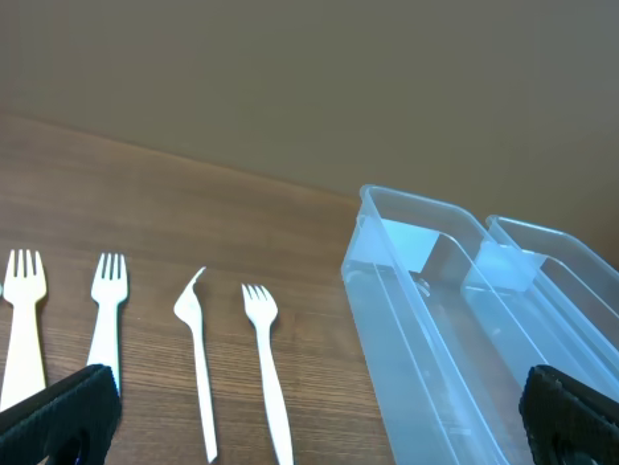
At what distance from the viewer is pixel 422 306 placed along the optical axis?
0.917 ft

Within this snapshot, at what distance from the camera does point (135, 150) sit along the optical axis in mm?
579

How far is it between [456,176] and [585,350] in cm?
36.1

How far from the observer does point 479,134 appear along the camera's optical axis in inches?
24.33

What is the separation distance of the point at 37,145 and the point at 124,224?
18.4 cm

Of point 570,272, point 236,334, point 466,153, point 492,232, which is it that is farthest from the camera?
point 466,153

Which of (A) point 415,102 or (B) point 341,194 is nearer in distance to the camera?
(A) point 415,102

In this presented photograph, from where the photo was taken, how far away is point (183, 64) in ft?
1.786

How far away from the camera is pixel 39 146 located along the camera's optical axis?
0.508 m

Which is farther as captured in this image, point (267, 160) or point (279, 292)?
point (267, 160)

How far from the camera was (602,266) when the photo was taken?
459 millimetres

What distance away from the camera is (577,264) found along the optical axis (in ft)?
1.602

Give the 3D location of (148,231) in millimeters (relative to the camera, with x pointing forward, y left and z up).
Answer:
(433, 160, 1)

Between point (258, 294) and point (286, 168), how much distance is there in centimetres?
27.9

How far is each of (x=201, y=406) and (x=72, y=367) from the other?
0.286 feet

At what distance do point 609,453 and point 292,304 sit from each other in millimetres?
344

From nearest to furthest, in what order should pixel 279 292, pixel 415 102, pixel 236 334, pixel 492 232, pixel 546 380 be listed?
pixel 546 380, pixel 236 334, pixel 279 292, pixel 492 232, pixel 415 102

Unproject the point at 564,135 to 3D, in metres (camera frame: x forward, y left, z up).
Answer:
(0.628, -0.382, 0.145)

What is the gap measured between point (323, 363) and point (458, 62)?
436 mm

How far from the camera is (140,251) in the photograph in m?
0.403

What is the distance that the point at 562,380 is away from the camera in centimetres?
8.1

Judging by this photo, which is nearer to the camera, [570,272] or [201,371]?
[201,371]

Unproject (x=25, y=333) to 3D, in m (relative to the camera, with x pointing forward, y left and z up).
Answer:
(0.289, 0.188, -0.067)
